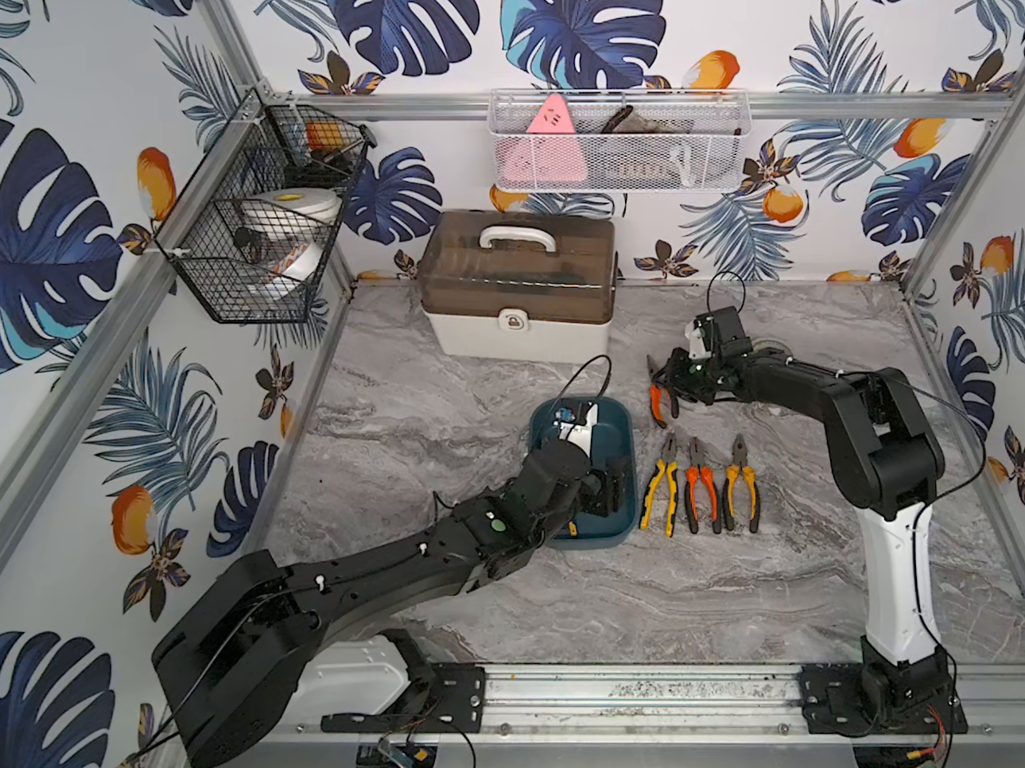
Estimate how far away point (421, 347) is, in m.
1.134
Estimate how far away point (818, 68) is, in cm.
92.0
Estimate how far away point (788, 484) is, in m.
0.957
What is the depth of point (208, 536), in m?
0.852
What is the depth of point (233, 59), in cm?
87.2
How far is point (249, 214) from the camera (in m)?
0.808
